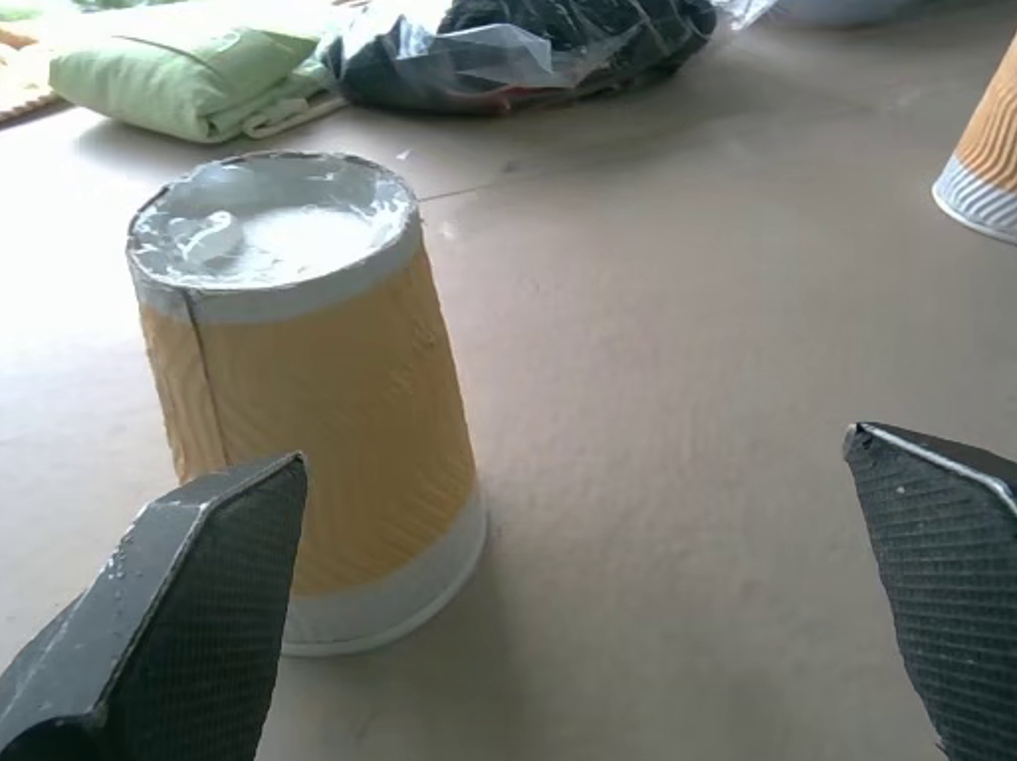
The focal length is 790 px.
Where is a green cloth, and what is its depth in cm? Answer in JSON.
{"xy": [201, 88], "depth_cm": 34.8}
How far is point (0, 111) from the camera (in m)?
0.39
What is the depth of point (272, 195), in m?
0.15
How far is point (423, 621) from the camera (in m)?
0.16
